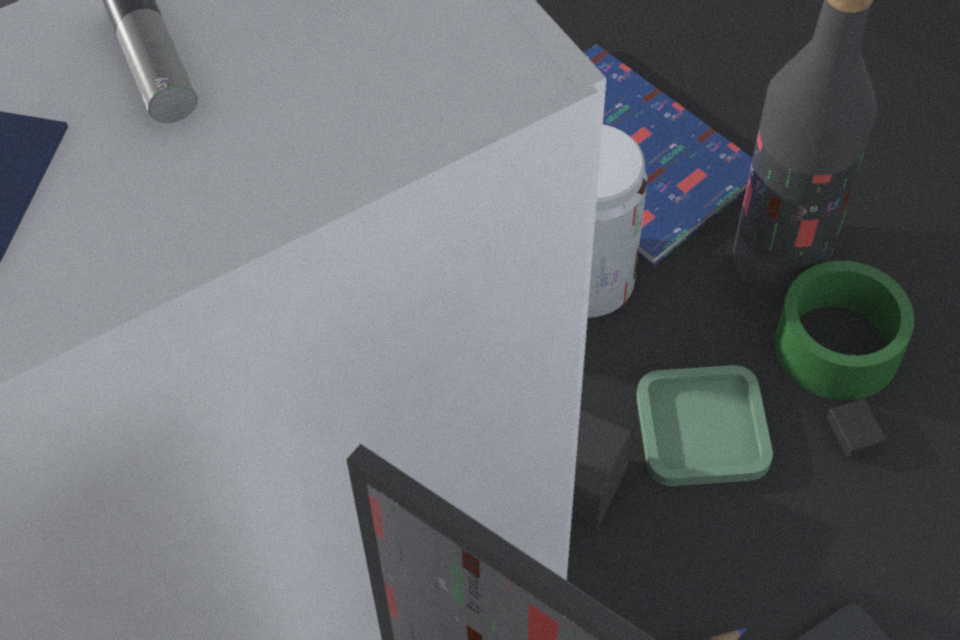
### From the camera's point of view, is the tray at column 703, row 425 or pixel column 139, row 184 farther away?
the tray at column 703, row 425

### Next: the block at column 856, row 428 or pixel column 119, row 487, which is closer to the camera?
pixel column 119, row 487

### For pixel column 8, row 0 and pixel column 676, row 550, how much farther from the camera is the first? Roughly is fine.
around 32 cm

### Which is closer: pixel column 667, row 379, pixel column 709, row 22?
pixel column 667, row 379

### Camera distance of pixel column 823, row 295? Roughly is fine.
around 113 cm

